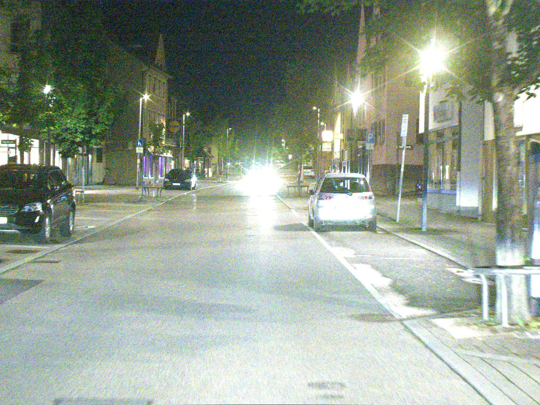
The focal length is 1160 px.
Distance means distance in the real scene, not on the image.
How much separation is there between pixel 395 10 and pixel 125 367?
26.3 feet

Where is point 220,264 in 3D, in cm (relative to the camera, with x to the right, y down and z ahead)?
(-86, 107, 2018)

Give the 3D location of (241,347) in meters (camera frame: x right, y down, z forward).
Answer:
(-0.26, 1.35, 10.84)

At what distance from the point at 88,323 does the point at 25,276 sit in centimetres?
561

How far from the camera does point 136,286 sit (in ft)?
53.6

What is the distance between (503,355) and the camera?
10009mm

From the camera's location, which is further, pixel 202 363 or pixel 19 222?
pixel 19 222

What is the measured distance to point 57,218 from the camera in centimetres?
2460

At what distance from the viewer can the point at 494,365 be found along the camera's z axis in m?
9.49

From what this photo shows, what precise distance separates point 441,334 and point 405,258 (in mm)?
9852

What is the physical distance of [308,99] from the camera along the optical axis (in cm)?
6450

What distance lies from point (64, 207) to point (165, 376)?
1660 cm

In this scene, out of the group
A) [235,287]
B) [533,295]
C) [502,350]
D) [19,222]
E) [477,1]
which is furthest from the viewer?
[19,222]

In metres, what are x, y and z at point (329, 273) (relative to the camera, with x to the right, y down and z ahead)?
(0.95, 1.12, 18.30)

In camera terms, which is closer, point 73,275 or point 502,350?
point 502,350

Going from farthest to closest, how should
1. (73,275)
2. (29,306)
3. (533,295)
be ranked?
(73,275) > (29,306) > (533,295)

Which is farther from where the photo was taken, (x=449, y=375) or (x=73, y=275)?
(x=73, y=275)

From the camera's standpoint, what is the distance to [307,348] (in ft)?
35.6

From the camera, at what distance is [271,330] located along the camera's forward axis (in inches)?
473

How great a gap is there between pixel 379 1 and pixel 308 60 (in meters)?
49.3

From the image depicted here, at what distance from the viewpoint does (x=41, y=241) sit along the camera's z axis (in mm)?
24810

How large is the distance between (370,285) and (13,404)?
919cm

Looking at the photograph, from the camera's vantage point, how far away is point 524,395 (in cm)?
828
